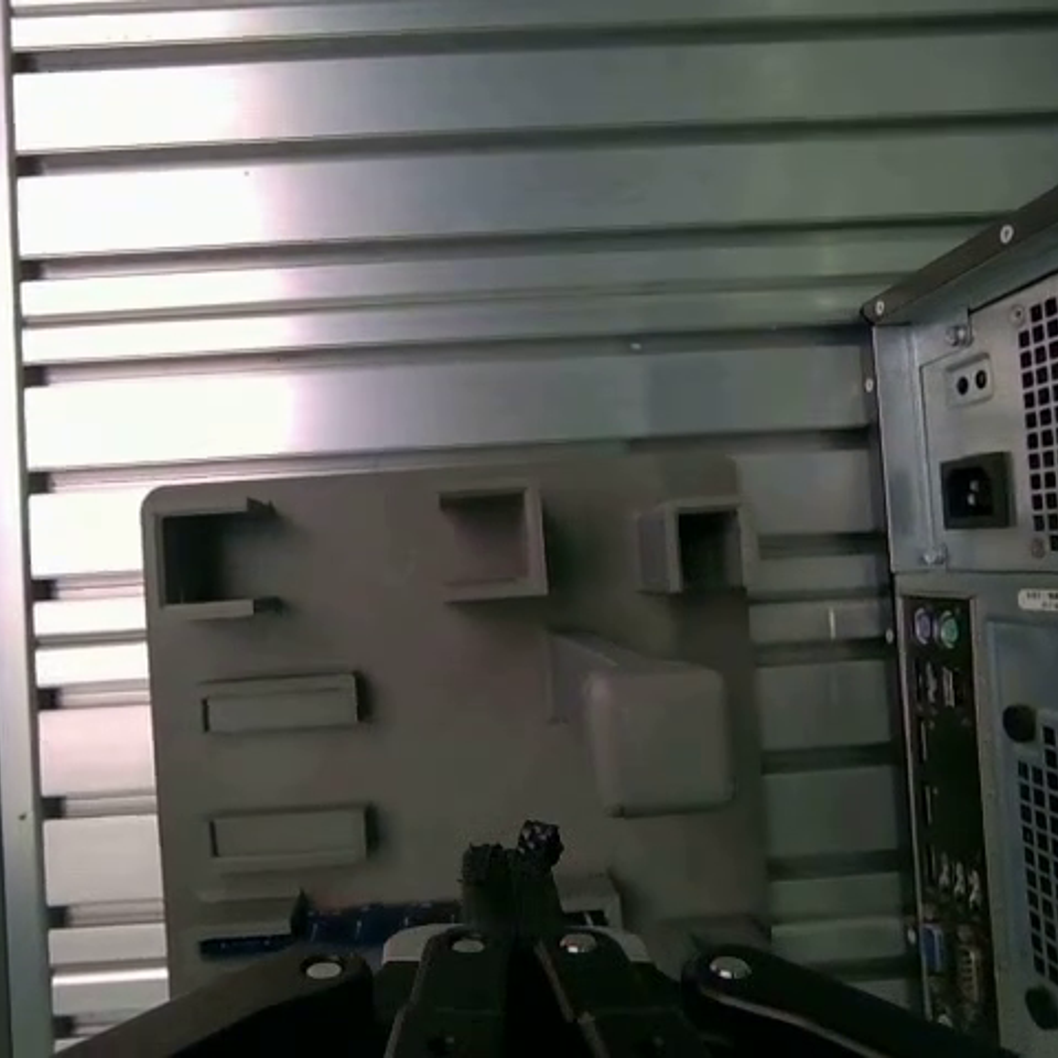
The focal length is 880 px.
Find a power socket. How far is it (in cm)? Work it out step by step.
Pixel: (973, 492)
Edge pixels: (976, 457), (976, 527)
Span in the image = 527 - 457 = 70 px
Real span: about 2.3 cm
Depth = focal length * real span / span in the image = 880 * 2.3 / 70 = 28.9 cm
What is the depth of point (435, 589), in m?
0.31
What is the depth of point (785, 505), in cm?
32.5
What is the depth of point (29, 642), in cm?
31.8
